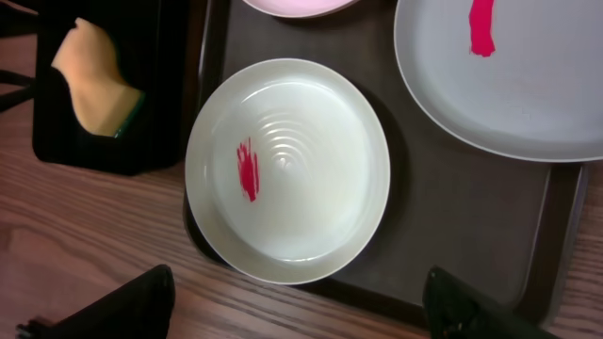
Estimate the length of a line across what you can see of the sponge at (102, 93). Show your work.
Physical size ≈ 12.2 cm
Edges: (67, 34), (122, 127)
Size in pixels = √((122 − 67)² + (127 − 34)²) = 108 px
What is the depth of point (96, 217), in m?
0.373
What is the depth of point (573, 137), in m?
0.192
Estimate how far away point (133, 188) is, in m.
0.349
